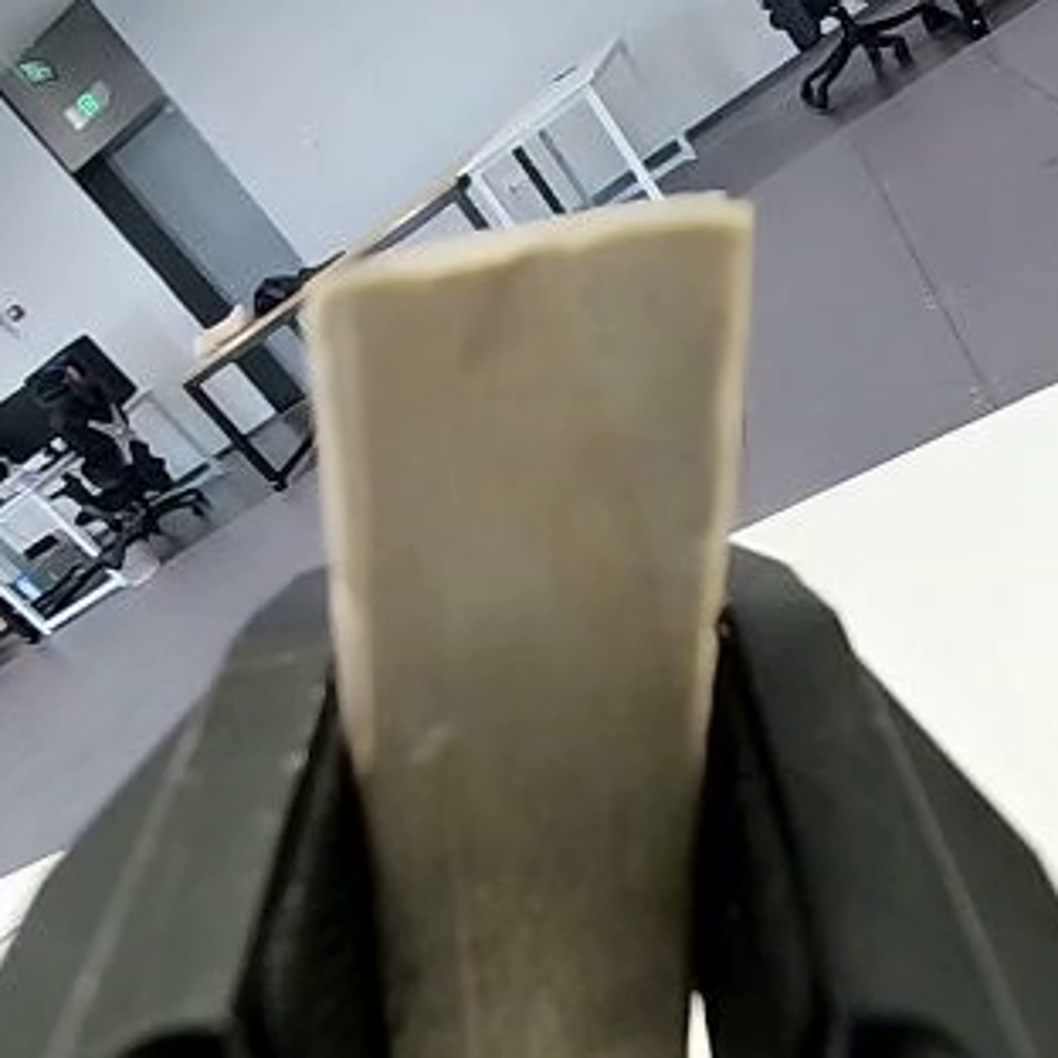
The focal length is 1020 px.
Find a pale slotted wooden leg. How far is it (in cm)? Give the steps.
Location: (527, 384)
Opposite edges: (340, 688), (707, 688)
Size in pixels = 707 - 340 = 367 px
Real size ≈ 2.3 cm
Depth = focal length · real size / size in pixels = 1020 · 2.3 / 367 = 6.4 cm
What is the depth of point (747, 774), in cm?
6.3
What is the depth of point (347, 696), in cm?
6.4
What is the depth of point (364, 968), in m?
0.067
